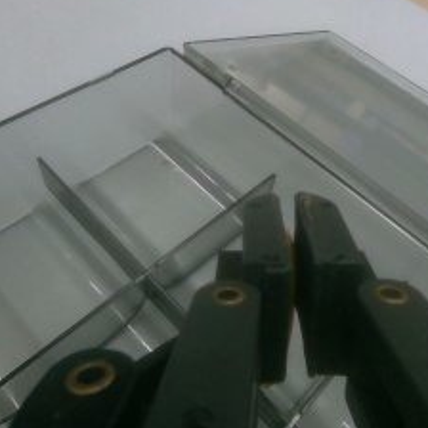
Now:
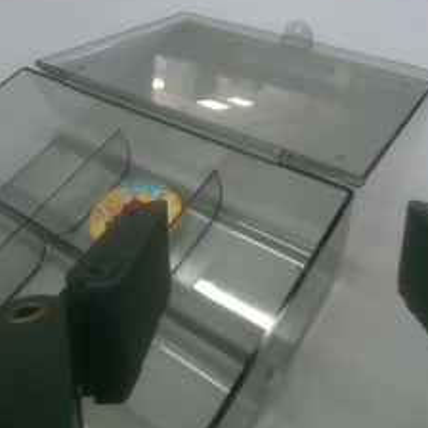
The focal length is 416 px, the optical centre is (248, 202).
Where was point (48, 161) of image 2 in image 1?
[146, 167]
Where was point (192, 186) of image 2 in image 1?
hidden
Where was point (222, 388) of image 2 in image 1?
out of view
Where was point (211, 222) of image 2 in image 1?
hidden
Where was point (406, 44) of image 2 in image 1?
out of view
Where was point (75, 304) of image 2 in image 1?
on the gripper
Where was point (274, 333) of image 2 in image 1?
out of view
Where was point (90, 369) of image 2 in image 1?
on the gripper
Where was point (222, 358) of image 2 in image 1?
out of view
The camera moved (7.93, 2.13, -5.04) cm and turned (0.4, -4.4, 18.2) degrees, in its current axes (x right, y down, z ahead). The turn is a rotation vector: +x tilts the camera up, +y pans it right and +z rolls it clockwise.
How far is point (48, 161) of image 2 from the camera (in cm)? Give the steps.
Same point in image 1: (146, 167)
Lens distortion: small
Corrected for the turn = (146, 167) rotated by (-0.4, 4.4, -18.2) degrees = (174, 198)
Parallax in x = 174 - 48 = 126 px
Pixels from centre = 174 - 248 = -74 px
Depth = (focal length · move right - pixels from centre · move ahead) / parallax = (416 · 7.93 - (-74) · (-5.04)) / 126 = (3298.88 - 372.96) / 126 = 2925.92 / 126 = 23.2 cm
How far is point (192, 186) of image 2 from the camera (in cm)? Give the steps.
Same point in image 1: hidden, so can't triangulate
Depth by eye ≈ 20.3 cm
